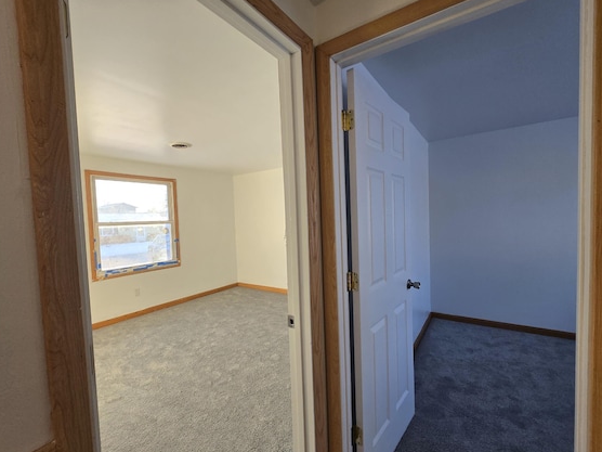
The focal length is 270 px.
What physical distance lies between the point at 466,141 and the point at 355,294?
9.90ft

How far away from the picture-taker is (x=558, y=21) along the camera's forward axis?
1.31m

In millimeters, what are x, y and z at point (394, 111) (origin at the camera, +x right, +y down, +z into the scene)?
(567, -691, 1674)

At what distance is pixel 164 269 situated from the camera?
430 centimetres

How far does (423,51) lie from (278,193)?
145 inches

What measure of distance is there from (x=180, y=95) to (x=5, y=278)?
186 centimetres

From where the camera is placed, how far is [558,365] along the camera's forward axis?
235 cm

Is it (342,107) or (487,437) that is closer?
(342,107)

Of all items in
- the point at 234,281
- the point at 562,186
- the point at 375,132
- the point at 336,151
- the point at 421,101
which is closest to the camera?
the point at 336,151

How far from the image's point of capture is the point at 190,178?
4.73 m

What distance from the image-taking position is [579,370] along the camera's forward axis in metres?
0.76

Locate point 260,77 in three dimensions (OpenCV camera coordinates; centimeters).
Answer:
(-26, -96, 180)

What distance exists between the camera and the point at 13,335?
1.53 ft

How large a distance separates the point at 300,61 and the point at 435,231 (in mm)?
3068

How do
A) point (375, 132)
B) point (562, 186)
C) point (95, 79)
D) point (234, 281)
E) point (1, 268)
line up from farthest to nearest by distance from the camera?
point (234, 281) > point (562, 186) > point (95, 79) > point (375, 132) > point (1, 268)

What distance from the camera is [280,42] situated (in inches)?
41.9

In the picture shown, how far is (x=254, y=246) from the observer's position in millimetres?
5369

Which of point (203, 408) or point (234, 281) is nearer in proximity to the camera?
point (203, 408)

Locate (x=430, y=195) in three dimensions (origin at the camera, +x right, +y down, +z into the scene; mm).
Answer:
(1682, -388, 3563)

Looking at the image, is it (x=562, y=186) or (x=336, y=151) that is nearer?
(x=336, y=151)

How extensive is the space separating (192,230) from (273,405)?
350 cm

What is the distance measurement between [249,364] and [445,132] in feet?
10.7

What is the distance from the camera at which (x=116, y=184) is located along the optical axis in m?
3.85
